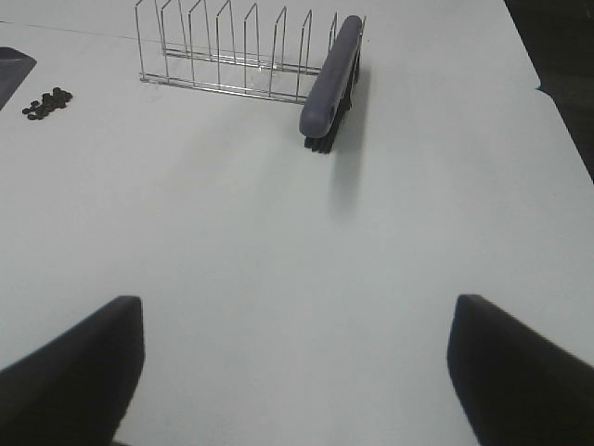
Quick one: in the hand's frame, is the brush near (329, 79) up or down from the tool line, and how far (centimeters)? up 2.6 centimeters
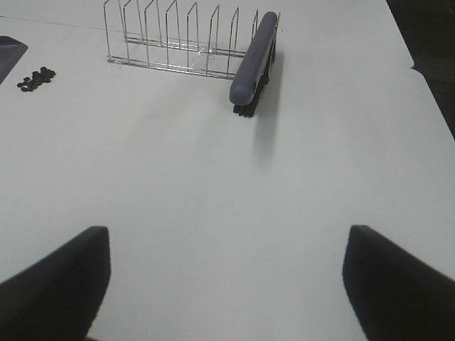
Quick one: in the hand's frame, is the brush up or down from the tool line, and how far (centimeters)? up 2.7 centimeters
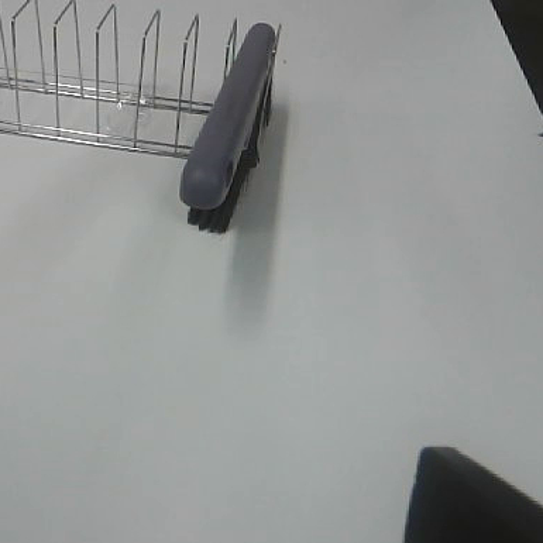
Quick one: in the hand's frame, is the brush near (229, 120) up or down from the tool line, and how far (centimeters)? up 2.6 centimeters
